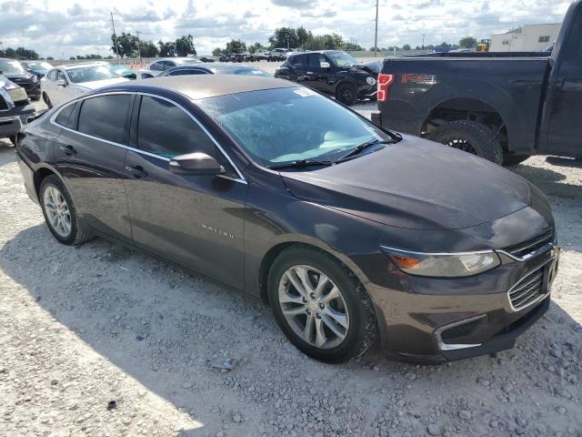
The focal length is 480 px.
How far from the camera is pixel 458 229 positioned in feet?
8.34

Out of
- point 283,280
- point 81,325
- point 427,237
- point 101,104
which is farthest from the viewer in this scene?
point 101,104

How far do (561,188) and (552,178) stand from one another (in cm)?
42

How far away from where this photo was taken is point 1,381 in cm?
296

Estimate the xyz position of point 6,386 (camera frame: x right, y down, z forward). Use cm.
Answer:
(-171, 101, 291)

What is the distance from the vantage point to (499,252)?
8.25ft

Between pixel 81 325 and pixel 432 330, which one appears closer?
pixel 432 330

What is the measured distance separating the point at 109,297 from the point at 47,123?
1992 mm

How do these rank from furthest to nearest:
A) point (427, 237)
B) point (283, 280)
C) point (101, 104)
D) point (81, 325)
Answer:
point (101, 104) → point (81, 325) → point (283, 280) → point (427, 237)

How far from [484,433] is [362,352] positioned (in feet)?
2.40

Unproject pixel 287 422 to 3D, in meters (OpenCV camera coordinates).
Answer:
(-0.02, 1.08, 2.56)

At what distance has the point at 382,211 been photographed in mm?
2629

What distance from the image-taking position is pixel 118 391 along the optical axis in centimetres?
284

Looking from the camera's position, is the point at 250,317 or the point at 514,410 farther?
the point at 250,317

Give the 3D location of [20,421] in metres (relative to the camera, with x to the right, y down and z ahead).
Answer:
(-1.48, 1.11, 2.64)

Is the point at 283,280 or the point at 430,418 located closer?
the point at 430,418

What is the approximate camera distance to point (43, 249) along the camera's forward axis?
190 inches

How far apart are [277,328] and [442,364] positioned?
3.73ft

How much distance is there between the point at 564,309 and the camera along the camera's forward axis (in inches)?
134

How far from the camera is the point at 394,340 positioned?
2.62 meters

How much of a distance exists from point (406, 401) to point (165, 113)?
100 inches

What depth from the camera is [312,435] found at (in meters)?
2.47

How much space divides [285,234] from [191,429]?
1160 millimetres
